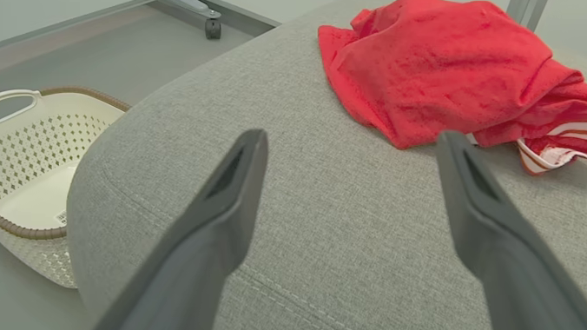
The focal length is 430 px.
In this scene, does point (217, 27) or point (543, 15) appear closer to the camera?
point (543, 15)

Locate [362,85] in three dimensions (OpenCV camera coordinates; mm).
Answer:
(57, -65, 337)

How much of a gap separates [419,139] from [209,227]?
0.816 feet

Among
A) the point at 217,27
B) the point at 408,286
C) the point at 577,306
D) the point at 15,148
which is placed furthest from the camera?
the point at 217,27

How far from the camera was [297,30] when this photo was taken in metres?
0.480

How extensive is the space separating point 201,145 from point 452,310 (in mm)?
212

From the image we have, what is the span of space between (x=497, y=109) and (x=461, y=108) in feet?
0.079

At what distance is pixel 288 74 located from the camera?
1.303 ft

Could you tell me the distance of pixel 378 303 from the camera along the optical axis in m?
0.254

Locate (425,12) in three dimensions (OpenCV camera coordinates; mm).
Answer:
(97, -111, 291)

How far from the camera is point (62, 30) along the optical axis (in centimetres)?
105.6

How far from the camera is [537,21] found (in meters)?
0.749

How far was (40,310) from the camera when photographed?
586 mm

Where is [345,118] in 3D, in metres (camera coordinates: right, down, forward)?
(0.043, -0.038, 0.345)

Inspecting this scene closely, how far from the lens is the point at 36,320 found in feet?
1.889

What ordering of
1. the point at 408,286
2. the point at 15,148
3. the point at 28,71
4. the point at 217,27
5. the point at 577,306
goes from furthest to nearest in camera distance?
the point at 217,27, the point at 28,71, the point at 15,148, the point at 408,286, the point at 577,306

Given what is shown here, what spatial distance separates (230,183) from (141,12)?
4.170 feet

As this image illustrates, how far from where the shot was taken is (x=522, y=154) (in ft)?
0.938

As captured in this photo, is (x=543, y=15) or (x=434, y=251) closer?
(x=434, y=251)

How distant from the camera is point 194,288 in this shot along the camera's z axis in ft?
0.245

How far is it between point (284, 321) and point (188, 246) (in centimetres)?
20.0

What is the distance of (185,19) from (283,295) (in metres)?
1.068

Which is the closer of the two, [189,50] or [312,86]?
[312,86]
